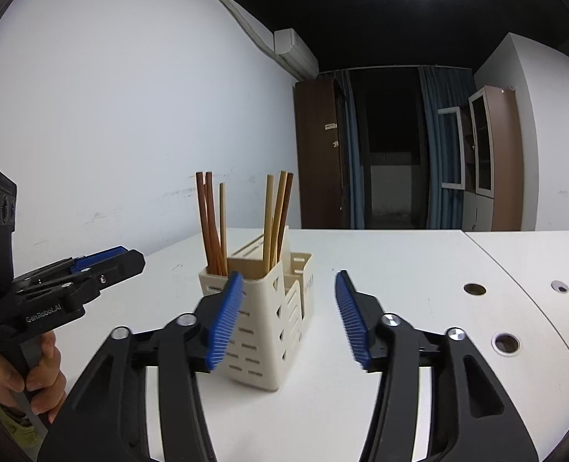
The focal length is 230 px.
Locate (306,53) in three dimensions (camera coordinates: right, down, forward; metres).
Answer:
(0.235, -1.885, 1.955)

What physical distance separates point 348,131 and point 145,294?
120.01 inches

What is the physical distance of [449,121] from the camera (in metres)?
2.209

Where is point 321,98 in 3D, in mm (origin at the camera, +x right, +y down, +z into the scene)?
(359, -1307, 2018)

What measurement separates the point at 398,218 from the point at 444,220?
0.779 m

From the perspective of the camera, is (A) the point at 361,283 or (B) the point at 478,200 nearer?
(A) the point at 361,283

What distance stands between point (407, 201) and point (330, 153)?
67.18 inches

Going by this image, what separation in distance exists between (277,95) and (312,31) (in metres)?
1.041

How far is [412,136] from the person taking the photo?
108.30 inches

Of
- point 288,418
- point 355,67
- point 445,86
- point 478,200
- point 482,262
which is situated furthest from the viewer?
point 355,67

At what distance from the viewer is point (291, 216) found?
7.219 ft

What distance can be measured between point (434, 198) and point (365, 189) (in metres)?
0.988

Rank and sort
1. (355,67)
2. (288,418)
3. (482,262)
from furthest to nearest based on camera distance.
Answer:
(355,67)
(482,262)
(288,418)

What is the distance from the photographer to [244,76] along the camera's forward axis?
4.408 ft

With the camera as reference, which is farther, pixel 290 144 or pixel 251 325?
pixel 290 144

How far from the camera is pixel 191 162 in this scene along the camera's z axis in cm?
102.0

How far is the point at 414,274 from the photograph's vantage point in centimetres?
48.4

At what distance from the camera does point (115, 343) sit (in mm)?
60

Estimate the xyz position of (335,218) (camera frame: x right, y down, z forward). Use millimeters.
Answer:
(505, -120, 2293)

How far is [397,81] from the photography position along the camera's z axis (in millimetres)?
2483

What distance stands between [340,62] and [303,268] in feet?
10.660

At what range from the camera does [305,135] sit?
218.8 cm

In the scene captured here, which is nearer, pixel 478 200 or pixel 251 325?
pixel 251 325
